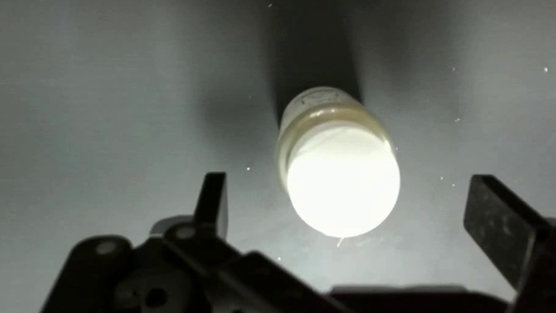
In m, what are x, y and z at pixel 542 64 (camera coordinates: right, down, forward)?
(0.148, -0.052, 0.254)

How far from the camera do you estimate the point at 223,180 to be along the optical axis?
0.143 metres

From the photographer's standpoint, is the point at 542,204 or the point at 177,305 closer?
the point at 177,305

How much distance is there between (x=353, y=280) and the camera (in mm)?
287

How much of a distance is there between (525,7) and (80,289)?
259 mm

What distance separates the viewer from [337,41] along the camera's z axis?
252mm

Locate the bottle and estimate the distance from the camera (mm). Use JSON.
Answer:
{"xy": [343, 186], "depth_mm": 186}

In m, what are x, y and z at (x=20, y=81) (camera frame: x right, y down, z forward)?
(-0.153, -0.045, 0.260)

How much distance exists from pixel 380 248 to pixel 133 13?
20.4 cm

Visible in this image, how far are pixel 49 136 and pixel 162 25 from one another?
9.8cm

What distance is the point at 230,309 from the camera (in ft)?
0.305

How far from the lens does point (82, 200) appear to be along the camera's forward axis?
0.278 meters

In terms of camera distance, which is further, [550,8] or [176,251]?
[550,8]

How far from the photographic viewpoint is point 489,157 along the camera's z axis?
267 millimetres

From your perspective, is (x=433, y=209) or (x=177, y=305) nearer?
(x=177, y=305)

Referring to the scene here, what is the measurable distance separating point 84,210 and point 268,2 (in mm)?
170

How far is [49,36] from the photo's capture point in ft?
0.832

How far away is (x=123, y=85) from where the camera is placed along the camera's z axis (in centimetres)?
26.0
